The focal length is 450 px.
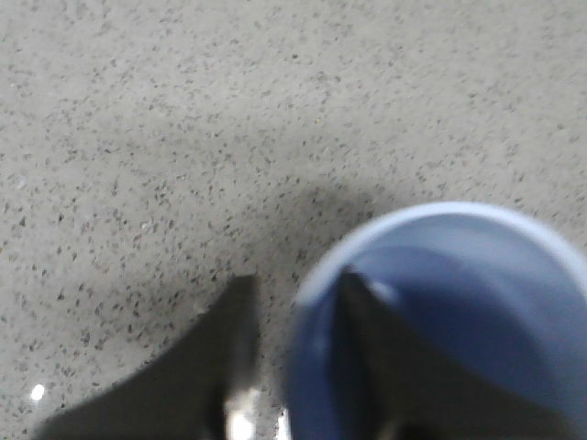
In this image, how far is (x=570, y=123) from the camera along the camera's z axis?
9.17 inches

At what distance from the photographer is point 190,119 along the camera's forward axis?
8.44 inches

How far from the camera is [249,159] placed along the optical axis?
8.39 inches

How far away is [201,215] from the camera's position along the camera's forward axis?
205mm

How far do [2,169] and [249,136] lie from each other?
11.0cm

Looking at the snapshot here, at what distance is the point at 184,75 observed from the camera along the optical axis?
0.219 meters

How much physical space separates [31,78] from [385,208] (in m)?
0.177

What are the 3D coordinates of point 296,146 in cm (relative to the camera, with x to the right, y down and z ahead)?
(0.1, -2.6, 21.7)

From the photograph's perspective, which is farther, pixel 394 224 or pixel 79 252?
pixel 79 252

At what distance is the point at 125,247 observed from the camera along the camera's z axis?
0.199 metres

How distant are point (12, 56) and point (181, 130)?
0.282 feet

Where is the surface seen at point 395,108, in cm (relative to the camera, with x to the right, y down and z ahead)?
(5.1, -4.6, 22.6)

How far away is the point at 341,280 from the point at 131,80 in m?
0.155

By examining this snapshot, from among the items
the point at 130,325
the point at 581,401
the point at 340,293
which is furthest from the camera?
the point at 130,325

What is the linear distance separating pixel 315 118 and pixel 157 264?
101mm

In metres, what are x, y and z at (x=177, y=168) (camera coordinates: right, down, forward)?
(-0.054, -0.015, 0.209)

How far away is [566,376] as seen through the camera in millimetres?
138

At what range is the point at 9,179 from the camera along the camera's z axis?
20.1 cm

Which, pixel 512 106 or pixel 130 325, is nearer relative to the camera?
pixel 130 325

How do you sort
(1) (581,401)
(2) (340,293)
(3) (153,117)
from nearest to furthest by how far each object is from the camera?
1. (2) (340,293)
2. (1) (581,401)
3. (3) (153,117)

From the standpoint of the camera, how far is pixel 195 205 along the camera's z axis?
0.206 meters

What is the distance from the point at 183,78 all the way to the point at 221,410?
0.178m

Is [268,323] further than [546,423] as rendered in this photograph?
Yes
